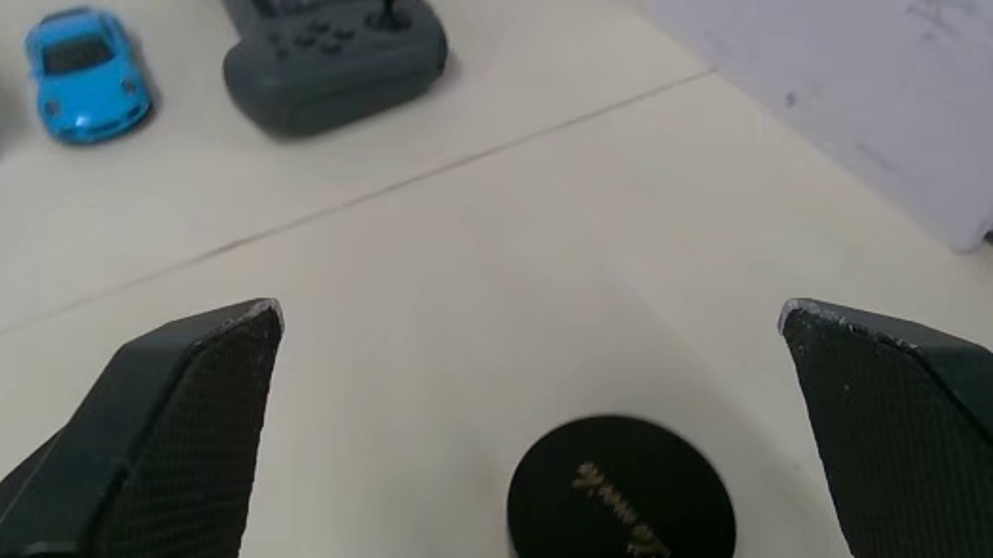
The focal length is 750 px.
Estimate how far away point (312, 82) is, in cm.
29.9
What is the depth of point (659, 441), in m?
0.179
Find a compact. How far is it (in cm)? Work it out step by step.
Pixel: (619, 513)
Opposite edges: (509, 538), (735, 538)
Size in pixels = 735 - 509 = 226 px
Physical size ≈ 5.0 cm
Depth = focal length × physical size / size in pixels = 750 × 5.0 / 226 = 16.6 cm
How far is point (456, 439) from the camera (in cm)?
20.5
